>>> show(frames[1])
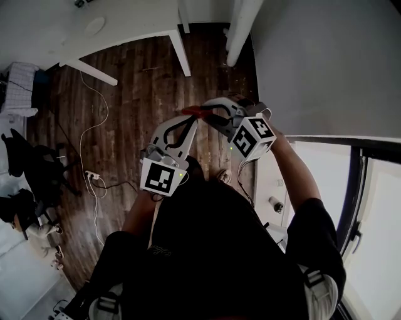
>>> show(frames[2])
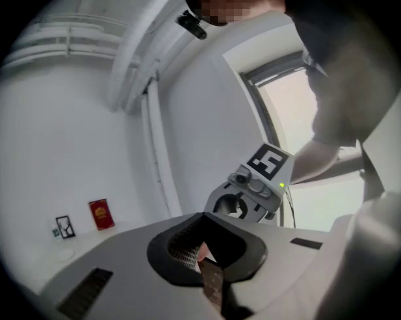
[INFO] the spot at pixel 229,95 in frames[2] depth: 21 in
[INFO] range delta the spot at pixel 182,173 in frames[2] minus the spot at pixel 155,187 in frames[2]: 5 in
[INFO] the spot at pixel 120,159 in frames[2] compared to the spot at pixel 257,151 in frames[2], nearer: the spot at pixel 257,151 in frames[2]
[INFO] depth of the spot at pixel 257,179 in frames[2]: 6 in
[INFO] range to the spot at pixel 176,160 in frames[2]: 37 in
